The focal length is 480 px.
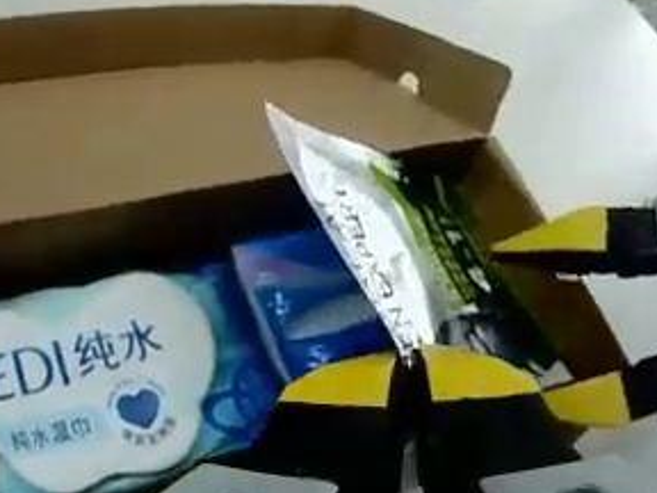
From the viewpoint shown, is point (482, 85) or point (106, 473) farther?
point (482, 85)

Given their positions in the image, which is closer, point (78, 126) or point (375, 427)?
point (375, 427)

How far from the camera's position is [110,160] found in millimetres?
186

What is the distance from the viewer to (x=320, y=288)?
0.210 m

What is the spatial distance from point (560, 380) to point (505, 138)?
0.777 ft

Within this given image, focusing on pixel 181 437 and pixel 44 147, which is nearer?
pixel 181 437

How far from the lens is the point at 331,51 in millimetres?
335

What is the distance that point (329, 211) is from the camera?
139 millimetres

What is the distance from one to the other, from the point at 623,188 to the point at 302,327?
1.242 ft

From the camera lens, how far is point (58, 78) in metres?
0.251

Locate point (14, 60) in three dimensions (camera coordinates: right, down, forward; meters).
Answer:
(-0.194, -0.096, 0.231)

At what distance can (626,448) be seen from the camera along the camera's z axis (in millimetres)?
283

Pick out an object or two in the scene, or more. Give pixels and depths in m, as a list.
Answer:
- blue pack (297, 297): 0.206 m
- open cardboard shoe box (172, 103): 0.242 m
- pouch (366, 224): 0.148 m
- white-and-blue EDI wipes pack (80, 364): 0.160 m

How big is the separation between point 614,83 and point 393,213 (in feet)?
1.706

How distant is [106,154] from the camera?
0.625ft

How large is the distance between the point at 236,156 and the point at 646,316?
35.3 centimetres

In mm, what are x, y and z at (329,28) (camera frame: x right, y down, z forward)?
(-2, -155, 323)

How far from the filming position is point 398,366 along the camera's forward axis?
0.112 m
